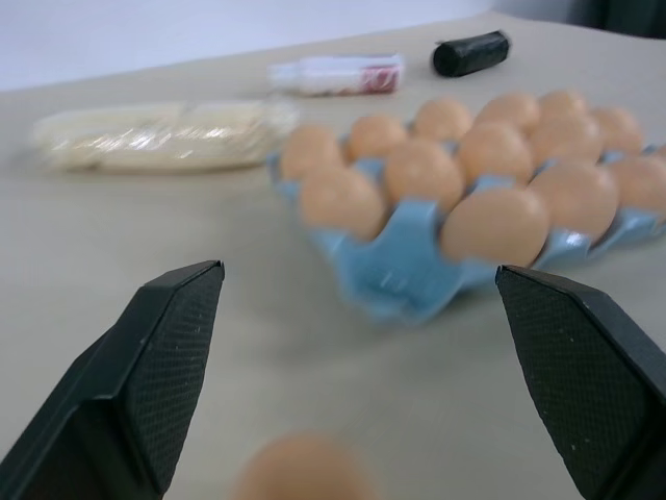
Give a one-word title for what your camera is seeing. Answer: Eggs
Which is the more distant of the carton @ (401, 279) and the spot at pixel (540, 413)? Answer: carton @ (401, 279)
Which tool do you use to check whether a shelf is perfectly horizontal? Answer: A spirit level
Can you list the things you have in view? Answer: I can see brown eggs in a blue carton, another round brown object at the bottom edge, a pale wrapped package, a white tube with a reddish label, a black cylinder and two dark gripper fingers on or above a light surface.
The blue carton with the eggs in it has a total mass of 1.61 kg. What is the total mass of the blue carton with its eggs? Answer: The blue carton with its eggs has a total mass of 1.61 kg.
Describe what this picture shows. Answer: Two dark gripper fingers reach over a pale tabletop where a blue carton of brown eggs sits near a clear-wrapped pale package, a white tube and a small black cylinder.
